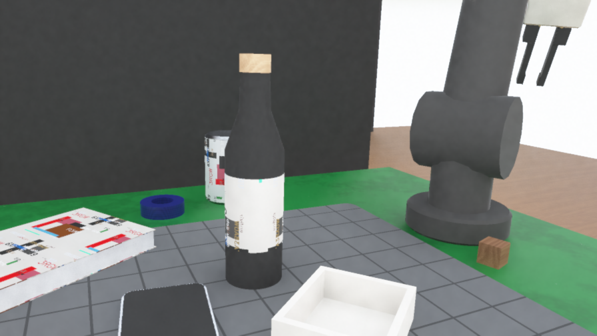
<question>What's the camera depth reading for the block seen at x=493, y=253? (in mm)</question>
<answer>521</answer>
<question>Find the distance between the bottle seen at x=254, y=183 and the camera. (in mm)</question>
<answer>430</answer>
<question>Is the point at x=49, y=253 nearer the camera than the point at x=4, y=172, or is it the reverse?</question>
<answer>point at x=49, y=253</answer>
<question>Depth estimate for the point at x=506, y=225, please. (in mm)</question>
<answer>592</answer>
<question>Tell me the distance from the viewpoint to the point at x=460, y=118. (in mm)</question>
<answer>572</answer>
